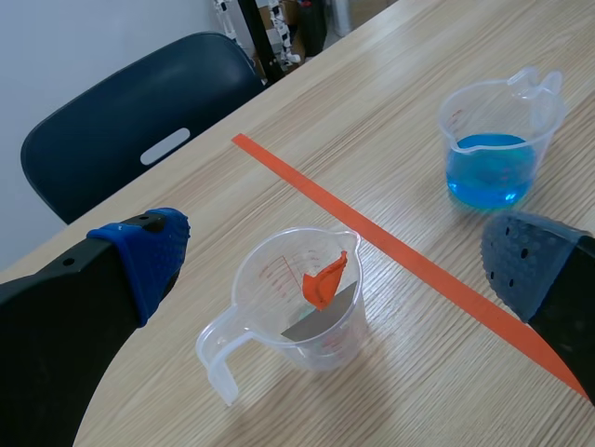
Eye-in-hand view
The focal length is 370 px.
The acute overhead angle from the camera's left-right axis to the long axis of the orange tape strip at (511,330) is 52 degrees.
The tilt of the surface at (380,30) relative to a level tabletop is 0 degrees.
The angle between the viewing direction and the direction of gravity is 43 degrees.
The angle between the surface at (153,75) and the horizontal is 56 degrees.
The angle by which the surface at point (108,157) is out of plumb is 11 degrees.
